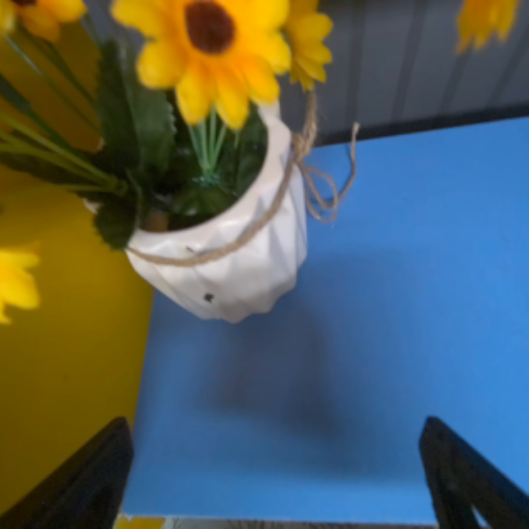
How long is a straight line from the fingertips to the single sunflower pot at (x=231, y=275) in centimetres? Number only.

5.4

